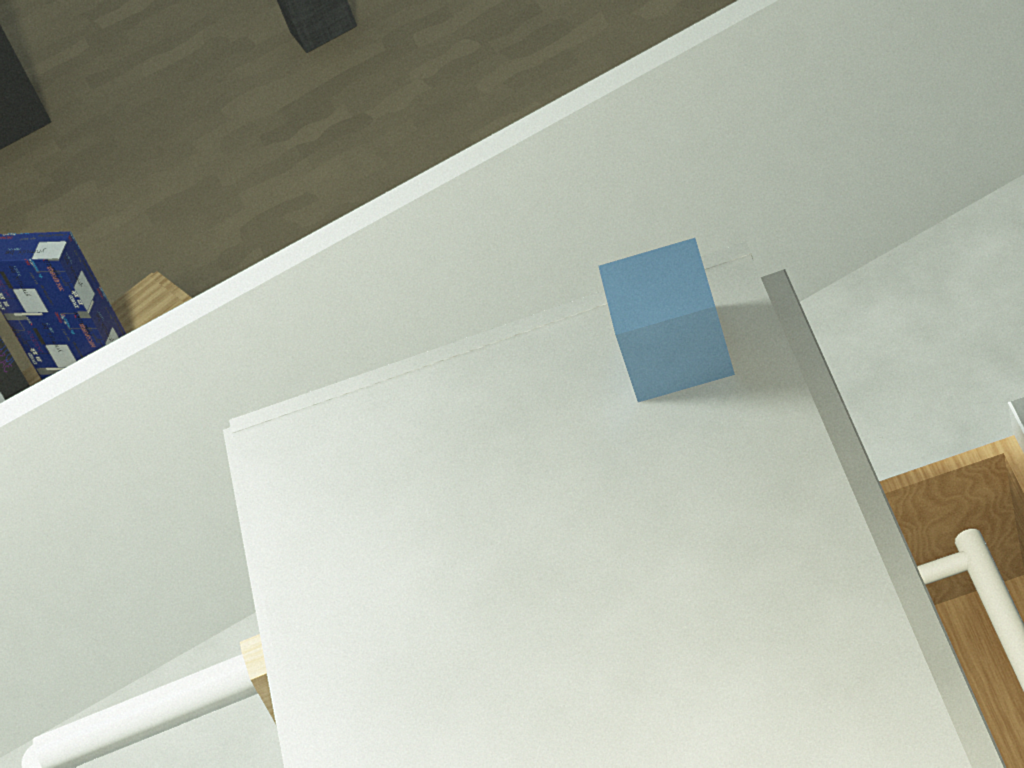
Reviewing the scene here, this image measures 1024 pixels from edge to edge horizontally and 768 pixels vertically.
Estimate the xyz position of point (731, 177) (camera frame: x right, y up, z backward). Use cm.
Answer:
(15.9, 15.0, -177.4)

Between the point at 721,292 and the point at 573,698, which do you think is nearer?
the point at 573,698

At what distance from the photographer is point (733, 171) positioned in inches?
69.72

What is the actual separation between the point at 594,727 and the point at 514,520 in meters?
0.11

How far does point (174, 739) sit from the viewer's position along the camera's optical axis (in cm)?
175.7

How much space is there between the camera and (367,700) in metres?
0.91

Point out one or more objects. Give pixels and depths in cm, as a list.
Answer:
- cube (665, 320): 94.6 cm

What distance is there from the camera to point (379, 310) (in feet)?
5.57

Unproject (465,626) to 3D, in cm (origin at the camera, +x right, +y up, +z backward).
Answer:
(-1.8, -9.2, -92.3)

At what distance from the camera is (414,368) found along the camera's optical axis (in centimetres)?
102.1

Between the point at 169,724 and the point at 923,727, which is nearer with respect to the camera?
the point at 923,727

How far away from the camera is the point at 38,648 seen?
5.709ft

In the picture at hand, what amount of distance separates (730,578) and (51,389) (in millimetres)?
812

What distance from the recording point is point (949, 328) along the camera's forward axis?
6.000ft

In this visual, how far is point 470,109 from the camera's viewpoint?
3.58 meters

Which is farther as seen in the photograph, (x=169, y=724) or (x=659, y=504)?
(x=169, y=724)

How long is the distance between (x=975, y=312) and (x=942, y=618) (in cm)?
69.1

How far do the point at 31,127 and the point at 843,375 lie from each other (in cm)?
224.5
